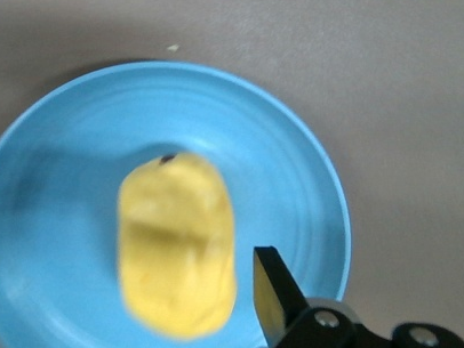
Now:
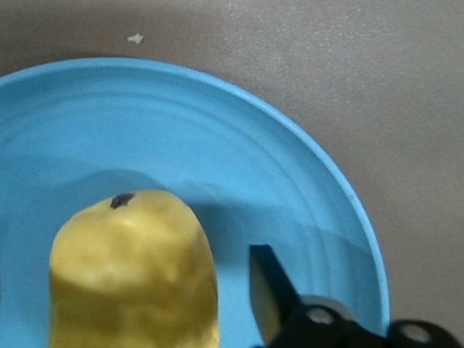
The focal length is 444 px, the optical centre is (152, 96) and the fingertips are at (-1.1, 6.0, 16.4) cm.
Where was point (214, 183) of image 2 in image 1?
[230, 153]
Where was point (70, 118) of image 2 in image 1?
[125, 104]
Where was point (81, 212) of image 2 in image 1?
[138, 168]
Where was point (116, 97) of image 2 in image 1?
[159, 89]
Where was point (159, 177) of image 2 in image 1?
[191, 147]
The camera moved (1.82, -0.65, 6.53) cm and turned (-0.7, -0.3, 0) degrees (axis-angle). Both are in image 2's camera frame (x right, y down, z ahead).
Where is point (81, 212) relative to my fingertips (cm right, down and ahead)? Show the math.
In image 1: (138, 168)
Lens distortion: small
Without the rotation = (138, 168) rotated by (0.7, 0.3, 0) degrees = (140, 162)
Shift in x = 140 − 81 = 59 px
Pixels from centre = 140 − 152 = -12 px
Depth = (focal length × move right − pixels from centre × move ahead) ÷ shift = (444 × 1.82 − (-12) × 6.53) ÷ 59 = (808.08 − (-78.36)) ÷ 59 = 886.44 ÷ 59 = 15.0 cm
Right of the camera = (x − centre x) × depth ÷ focal length = (81 − 152) × 15.0 ÷ 444 = -2.4 cm
Down from the camera = (y − centre y) × depth ÷ focal length = (212 − 96) × 15.0 ÷ 444 = 3.9 cm
From the fingertips = (right, down, depth) − fingertips = (-2.4, 3.9, 15.0) − (-1.1, 6.0, 16.4) = (-1.3, -2.1, -1.4) cm
Is that point where the fingertips would close? no
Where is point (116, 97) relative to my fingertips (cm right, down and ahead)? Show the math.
In image 1: (159, 89)
Lens distortion: small
Without the rotation = (159, 89) rotated by (0.7, 0.3, 0) degrees = (161, 84)
Shift in x = 161 − 116 = 45 px
Pixels from centre = 161 − 152 = 9 px
Depth = (focal length × move right − pixels from centre × move ahead) ÷ shift = (444 × 1.82 − 9 × 6.53) ÷ 45 = (808.08 − 58.77) ÷ 45 = 749.31 ÷ 45 = 16.7 cm
Right of the camera = (x − centre x) × depth ÷ focal length = (116 − 152) × 16.7 ÷ 444 = -1.4 cm
Down from the camera = (y − centre y) × depth ÷ focal length = (97 − 96) × 16.7 ÷ 444 = 0.0 cm
From the fingertips = (right, down, depth) − fingertips = (-1.4, 0.0, 16.7) − (-1.1, 6.0, 16.4) = (-0.3, -6.0, 0.3) cm
Is that point where the fingertips would close? no
